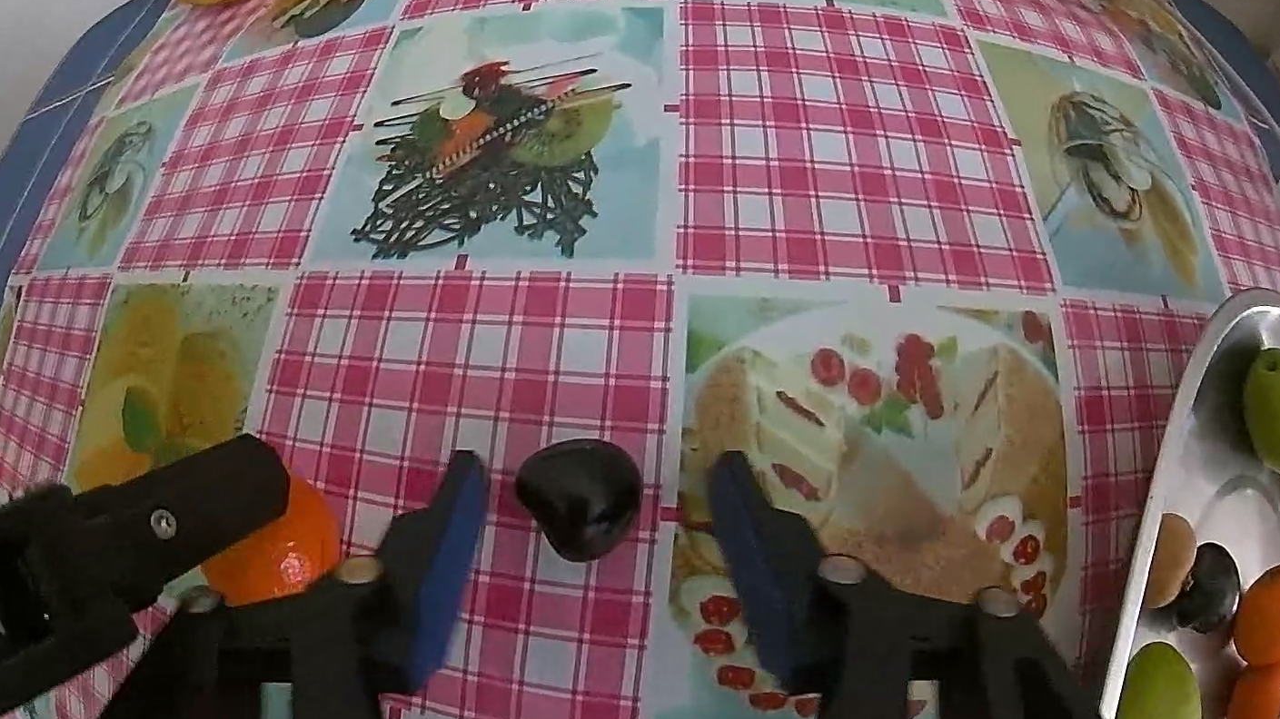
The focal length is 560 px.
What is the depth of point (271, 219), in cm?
17.8
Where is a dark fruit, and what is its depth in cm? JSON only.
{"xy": [580, 511], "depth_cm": 10.7}
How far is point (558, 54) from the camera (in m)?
0.19
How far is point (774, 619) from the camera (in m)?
0.07
